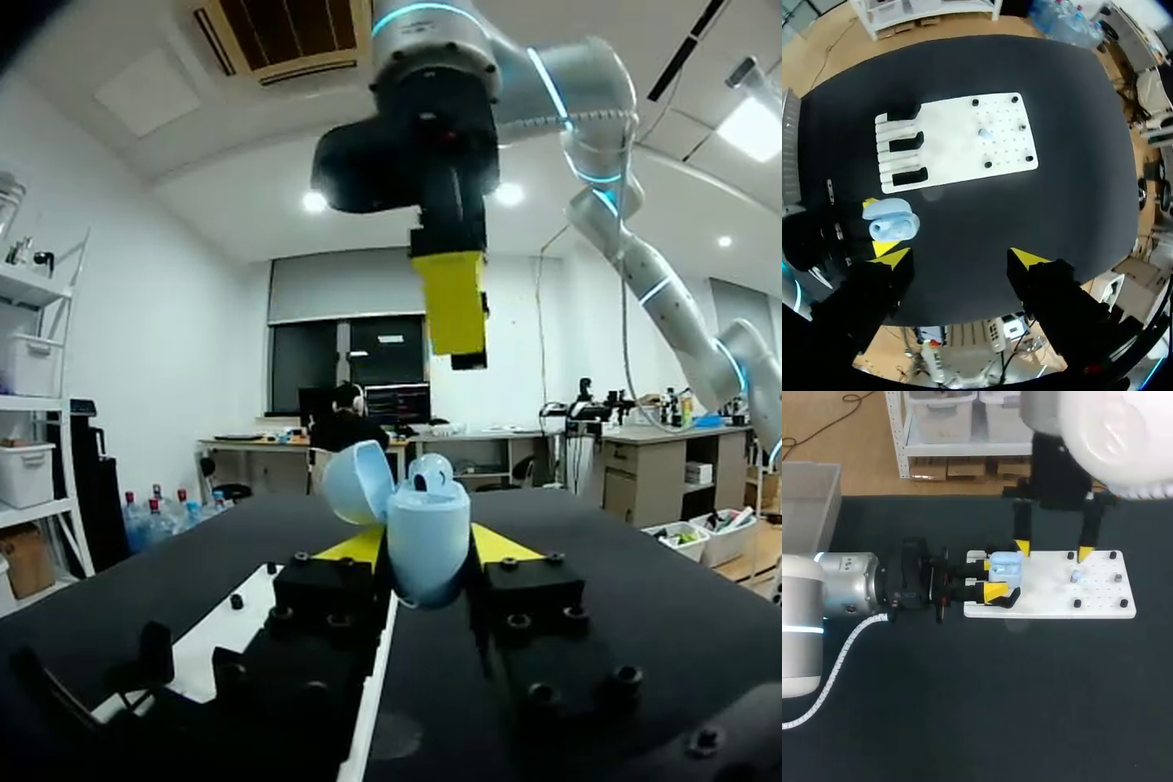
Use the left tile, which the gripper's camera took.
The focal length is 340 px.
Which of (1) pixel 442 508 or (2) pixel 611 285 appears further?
(2) pixel 611 285

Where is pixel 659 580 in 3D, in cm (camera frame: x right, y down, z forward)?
(25.6, 18.7, 21.9)

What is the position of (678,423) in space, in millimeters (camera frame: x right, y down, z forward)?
(2041, 220, 1810)

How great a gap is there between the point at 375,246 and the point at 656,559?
3233 millimetres

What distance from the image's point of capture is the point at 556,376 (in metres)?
2.808

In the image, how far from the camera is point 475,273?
0.132m

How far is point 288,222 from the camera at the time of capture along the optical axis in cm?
249.8

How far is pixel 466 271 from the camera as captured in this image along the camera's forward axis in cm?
13.3

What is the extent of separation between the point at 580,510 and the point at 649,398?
221.3cm

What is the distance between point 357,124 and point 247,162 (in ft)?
7.133

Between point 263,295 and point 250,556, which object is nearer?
point 250,556

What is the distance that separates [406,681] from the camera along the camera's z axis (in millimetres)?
165

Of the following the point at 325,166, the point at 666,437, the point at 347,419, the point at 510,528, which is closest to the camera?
the point at 325,166

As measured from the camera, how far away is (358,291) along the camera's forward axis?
3.171 meters

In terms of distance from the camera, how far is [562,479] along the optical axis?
2239 mm

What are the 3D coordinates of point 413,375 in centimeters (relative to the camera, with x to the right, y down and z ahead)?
(19.8, -14.0, 309.5)

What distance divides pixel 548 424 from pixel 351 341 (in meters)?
1.911

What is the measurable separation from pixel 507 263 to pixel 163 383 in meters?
3.096

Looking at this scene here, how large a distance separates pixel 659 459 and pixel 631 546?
1472 mm

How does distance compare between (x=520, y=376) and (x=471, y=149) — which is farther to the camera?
(x=520, y=376)

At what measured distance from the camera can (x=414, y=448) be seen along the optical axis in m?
2.525

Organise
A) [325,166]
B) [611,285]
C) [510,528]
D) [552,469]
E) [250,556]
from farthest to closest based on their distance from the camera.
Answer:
[611,285] > [552,469] > [510,528] > [250,556] > [325,166]

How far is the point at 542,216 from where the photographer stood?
2.310m
